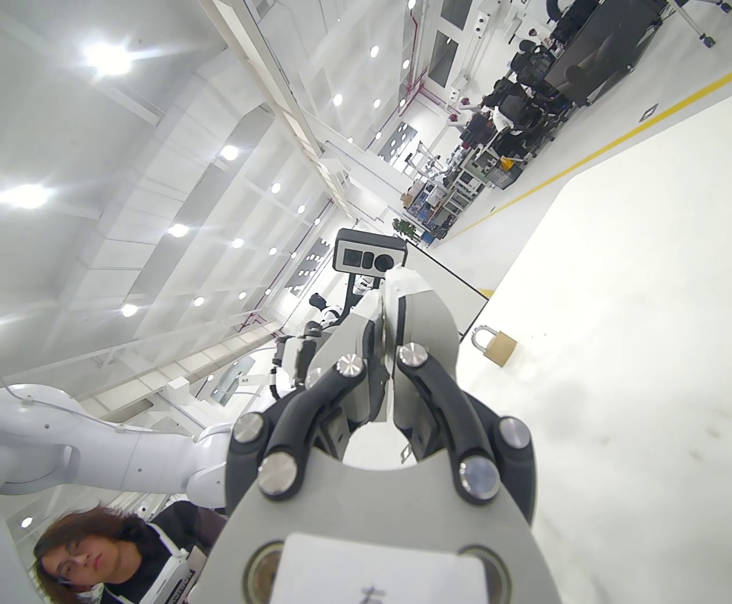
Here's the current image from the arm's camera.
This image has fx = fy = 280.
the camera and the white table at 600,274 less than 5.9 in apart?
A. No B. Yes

A

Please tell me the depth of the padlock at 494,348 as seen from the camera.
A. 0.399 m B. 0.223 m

A

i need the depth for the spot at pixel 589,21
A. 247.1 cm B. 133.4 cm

A

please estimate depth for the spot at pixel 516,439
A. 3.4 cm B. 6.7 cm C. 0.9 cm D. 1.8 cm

B

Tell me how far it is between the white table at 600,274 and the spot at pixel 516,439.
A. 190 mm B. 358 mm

B

